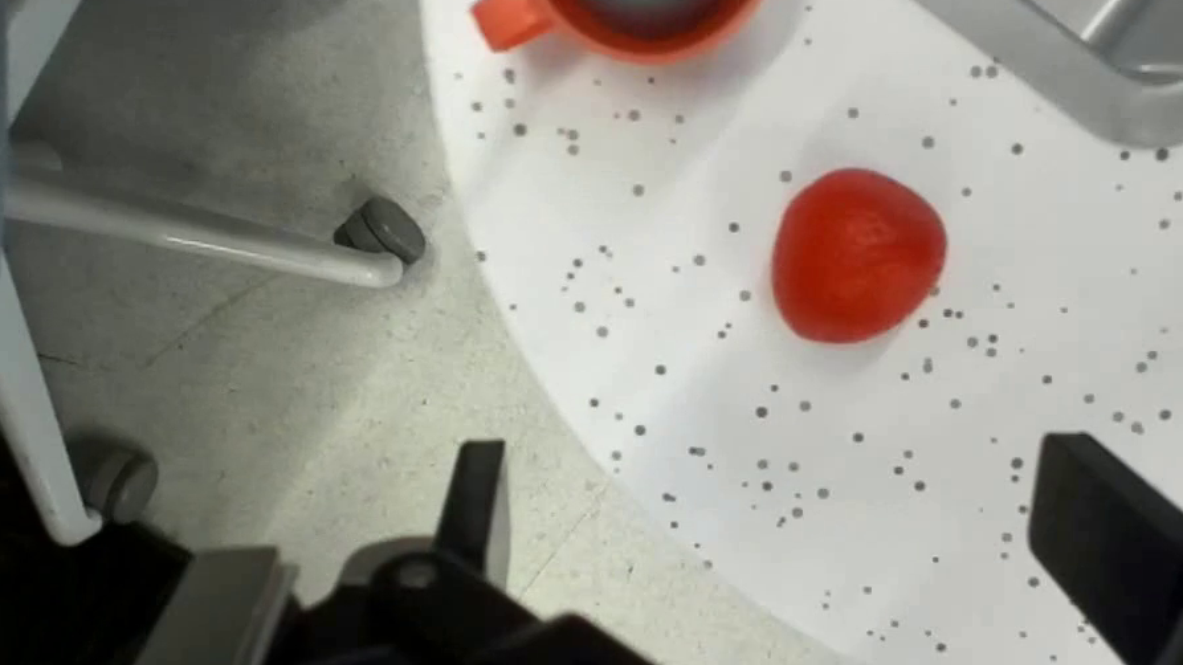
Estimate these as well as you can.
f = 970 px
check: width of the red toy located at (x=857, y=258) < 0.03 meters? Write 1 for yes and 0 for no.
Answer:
0
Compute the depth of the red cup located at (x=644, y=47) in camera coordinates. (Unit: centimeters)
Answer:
22.0 centimeters
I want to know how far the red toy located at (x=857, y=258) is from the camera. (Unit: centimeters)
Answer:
24.5 centimeters
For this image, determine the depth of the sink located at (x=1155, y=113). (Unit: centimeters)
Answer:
24.6 centimeters
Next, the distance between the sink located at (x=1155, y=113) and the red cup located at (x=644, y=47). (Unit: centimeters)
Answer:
13.3 centimeters
